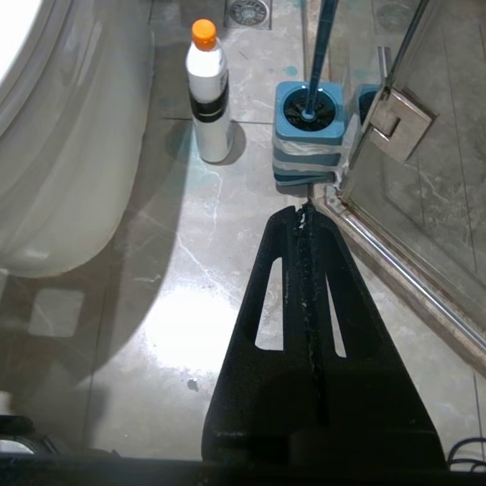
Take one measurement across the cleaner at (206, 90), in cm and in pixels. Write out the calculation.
Real size ~ 5.5 cm
Edges: (190, 93), (228, 88)
Size in the image = sqrt((228 - 190)**2 + (93 - 88)**2) = 38 px
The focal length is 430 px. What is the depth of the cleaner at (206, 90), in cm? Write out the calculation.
Depth = focal length * real size / size in the image = 430 * 5.5 / 38 = 62.2 cm
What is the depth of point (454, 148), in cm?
43.8
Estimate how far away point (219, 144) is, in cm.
73.0
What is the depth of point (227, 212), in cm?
75.2
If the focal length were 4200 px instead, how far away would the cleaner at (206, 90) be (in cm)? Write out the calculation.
Depth = focal length * real size / size in the image = 4200 * 5.5 / 38 = 607.9 cm
